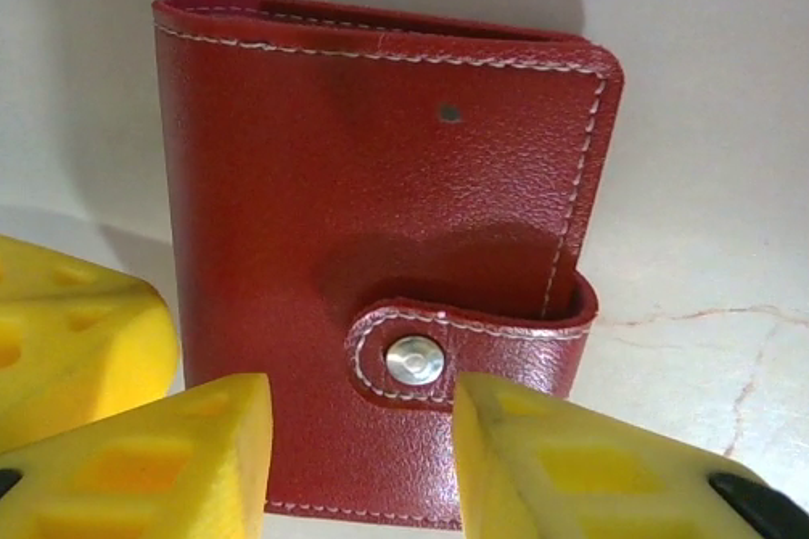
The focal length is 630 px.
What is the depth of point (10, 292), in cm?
9.4
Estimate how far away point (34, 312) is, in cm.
8.9
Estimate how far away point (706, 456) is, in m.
0.066
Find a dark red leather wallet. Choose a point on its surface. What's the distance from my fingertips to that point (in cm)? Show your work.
Where the fingertips would meet: at (363, 404), depth ≈ 9.4 cm
Dark red leather wallet: at (383, 174), depth ≈ 9.7 cm
Ahead = object depth - fingertip depth = 9.7 - 9.4 = 0.3 cm
Right of the fingertips ≈ 0.3 cm
Down from the fingertips ≈ -3.4 cm
Total distance = √(ahead² + right² + down²) = √(0.3² + 0.3² + (-3.4)²) = 3.4 cm
